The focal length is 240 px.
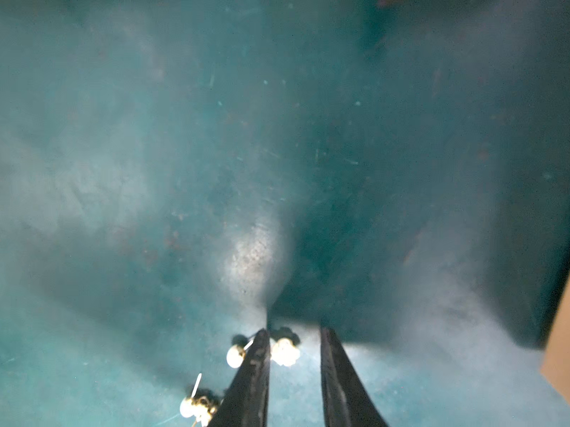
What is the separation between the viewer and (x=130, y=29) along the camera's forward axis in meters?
0.083

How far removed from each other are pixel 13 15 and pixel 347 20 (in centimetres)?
12.2

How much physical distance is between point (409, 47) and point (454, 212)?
5.3cm

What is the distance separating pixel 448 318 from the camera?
94mm

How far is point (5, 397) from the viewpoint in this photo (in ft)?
0.480

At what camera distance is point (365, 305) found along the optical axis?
0.321 feet

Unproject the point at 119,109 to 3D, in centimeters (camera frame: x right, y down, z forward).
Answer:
(-6.3, -3.7, 9.1)

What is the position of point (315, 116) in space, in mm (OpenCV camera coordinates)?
(10, -31, 83)

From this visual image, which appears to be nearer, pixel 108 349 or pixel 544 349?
pixel 544 349

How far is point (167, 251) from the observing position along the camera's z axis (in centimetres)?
10.4

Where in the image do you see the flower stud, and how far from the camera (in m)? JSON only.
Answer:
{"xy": [285, 351], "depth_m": 0.106}

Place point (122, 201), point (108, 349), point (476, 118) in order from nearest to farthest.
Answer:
1. point (476, 118)
2. point (122, 201)
3. point (108, 349)

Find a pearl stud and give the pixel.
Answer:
(235,356)

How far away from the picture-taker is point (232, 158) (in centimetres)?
9.0

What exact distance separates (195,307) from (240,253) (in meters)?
0.035

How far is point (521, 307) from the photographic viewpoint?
89mm

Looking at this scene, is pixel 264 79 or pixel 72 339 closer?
pixel 264 79

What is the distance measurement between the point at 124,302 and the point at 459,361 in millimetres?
150

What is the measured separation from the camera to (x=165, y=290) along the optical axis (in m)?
0.110
